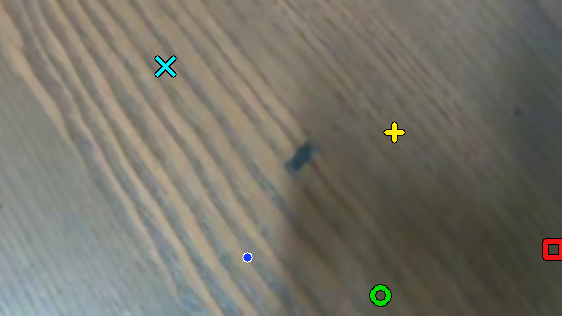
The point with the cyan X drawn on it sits 10.9 inches from the camera.
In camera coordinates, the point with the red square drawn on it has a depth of 10.7 inches.
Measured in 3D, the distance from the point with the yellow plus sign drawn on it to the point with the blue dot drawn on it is 3.2 inches.
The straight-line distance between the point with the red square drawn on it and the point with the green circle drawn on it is 2.9 inches.
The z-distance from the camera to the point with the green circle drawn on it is 10.3 inches.
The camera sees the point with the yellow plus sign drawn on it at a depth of 10.9 inches.
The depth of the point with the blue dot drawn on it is 10.2 inches.
